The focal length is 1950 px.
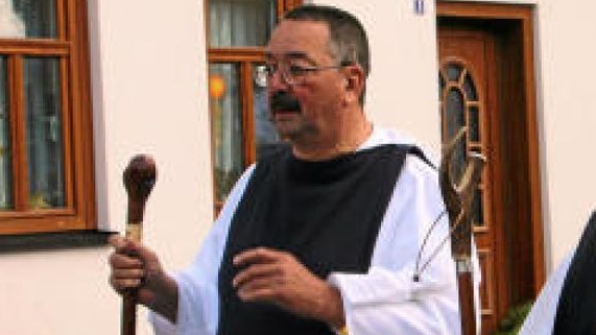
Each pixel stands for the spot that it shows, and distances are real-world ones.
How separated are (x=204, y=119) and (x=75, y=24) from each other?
95 cm

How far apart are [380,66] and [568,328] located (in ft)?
24.3

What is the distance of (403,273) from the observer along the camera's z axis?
4.96 metres

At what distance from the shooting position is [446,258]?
503 centimetres

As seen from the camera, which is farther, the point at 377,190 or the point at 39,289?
the point at 39,289

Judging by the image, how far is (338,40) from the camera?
5.17 m

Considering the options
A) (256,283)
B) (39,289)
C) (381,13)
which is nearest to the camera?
(256,283)

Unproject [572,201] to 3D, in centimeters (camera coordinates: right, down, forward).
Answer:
(186, 23, 1318)

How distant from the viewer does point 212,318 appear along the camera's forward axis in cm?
546

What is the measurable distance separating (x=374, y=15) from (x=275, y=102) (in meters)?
6.48

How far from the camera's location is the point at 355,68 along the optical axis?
5164mm

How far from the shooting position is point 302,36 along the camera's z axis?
516 cm

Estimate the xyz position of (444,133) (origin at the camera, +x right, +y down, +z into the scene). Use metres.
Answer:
(0.94, -0.22, 12.49)

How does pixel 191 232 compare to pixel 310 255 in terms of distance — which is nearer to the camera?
pixel 310 255

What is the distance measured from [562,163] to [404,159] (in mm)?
8030

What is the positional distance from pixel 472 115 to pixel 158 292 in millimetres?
7650

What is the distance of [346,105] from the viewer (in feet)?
17.0

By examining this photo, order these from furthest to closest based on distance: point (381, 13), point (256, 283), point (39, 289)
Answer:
point (381, 13) → point (39, 289) → point (256, 283)

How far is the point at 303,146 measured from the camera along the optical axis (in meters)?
5.21

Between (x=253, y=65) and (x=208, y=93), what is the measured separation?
481 millimetres

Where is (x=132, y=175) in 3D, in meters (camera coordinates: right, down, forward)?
(-0.42, 0.02, 5.02)

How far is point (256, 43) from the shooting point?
11049 millimetres

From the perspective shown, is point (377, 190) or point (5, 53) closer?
point (377, 190)
